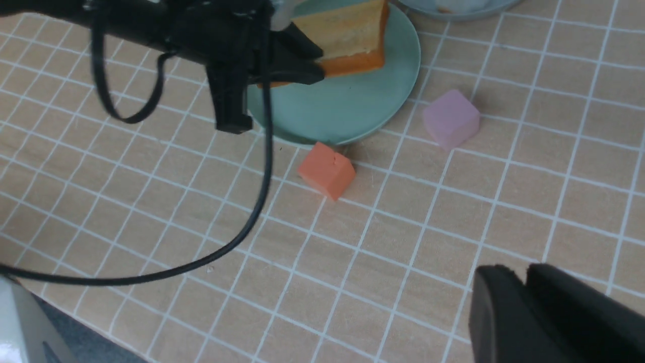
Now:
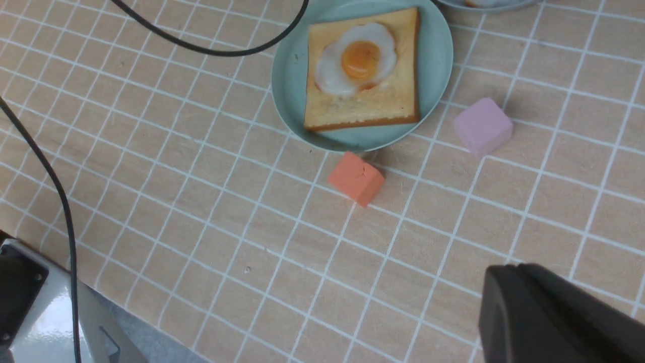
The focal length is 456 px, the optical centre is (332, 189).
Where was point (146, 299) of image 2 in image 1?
[98, 304]
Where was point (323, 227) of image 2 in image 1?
[292, 222]
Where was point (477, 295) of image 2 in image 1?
[452, 284]
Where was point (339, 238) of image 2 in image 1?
[309, 232]
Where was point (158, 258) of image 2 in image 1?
[115, 260]
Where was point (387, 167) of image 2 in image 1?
[358, 162]
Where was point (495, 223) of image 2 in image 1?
[466, 211]
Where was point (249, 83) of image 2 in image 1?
hidden
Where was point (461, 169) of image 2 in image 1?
[431, 161]
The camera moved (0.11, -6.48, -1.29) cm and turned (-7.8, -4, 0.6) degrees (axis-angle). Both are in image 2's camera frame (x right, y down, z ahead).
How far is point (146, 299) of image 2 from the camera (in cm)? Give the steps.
In image 1: (98, 304)
Lens distortion: small
Without the rotation = (98, 304) rotated by (7.8, 4, -0.6) degrees = (143, 239)
Parallax in y = 239 - 299 = -60 px
Pixels from centre = 239 - 189 = 50 px
Depth = (focal length * move down - pixels from centre * move ahead) / parallax = (456 * (-6.48) - 50 * (-1.29)) / (-60) = (-2954.88 - (-64.5)) / (-60) = -2890.38 / (-60) = 48.2 cm
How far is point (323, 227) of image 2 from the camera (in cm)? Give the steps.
In image 1: (292, 222)
Lens distortion: small
Without the rotation = (292, 222) rotated by (7.8, 4, -0.6) degrees = (324, 160)
Parallax in y = 160 - 227 = -67 px
Pixels from centre = 160 - 189 = -29 px
Depth = (focal length * move down - pixels from centre * move ahead) / parallax = (456 * (-6.48) - (-29) * (-1.29)) / (-67) = (-2954.88 - 37.41) / (-67) = -2992.29 / (-67) = 44.7 cm
